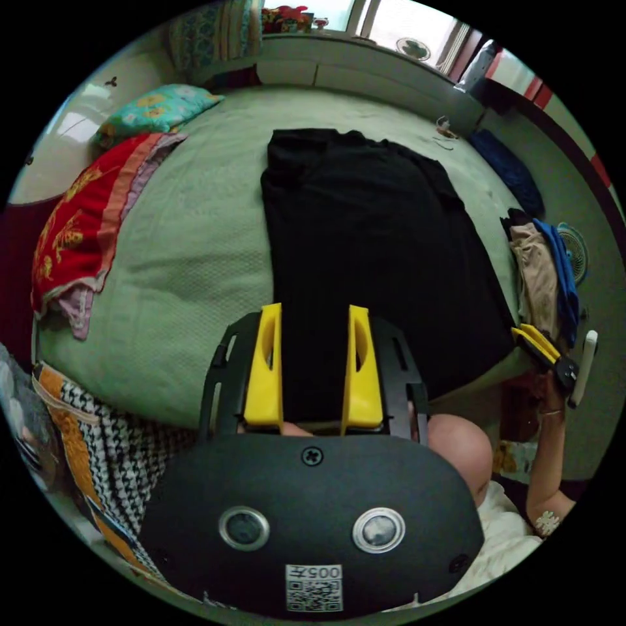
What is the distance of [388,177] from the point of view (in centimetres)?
36.7

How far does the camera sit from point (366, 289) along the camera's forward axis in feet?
0.974

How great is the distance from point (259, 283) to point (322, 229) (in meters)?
0.148

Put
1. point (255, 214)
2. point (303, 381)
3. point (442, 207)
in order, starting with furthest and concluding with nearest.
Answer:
1. point (442, 207)
2. point (255, 214)
3. point (303, 381)

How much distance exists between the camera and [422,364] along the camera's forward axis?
0.955 feet

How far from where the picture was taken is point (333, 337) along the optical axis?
0.894 ft

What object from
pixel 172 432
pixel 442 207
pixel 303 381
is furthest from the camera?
pixel 172 432

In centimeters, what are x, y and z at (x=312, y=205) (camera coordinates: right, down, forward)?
(-0.4, -22.1, 32.1)

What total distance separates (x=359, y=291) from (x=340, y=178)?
0.281 m

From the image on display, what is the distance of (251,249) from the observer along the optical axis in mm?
300

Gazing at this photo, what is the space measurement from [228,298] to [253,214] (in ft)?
0.559

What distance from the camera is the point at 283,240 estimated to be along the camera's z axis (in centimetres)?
29.2

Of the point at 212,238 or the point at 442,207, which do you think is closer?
the point at 212,238

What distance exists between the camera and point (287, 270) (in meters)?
0.282

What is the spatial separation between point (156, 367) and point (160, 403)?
0.070 m

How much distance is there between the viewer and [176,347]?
10.29 inches

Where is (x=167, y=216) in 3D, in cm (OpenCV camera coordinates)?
(-34.2, -23.5, 30.1)

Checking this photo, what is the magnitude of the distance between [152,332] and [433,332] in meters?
0.530

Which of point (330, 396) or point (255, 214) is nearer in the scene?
point (330, 396)

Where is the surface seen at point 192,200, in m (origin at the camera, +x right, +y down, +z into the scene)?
(-0.286, -0.273, 0.316)

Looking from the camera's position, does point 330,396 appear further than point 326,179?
No

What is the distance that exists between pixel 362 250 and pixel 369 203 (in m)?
0.133

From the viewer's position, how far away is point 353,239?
312 mm
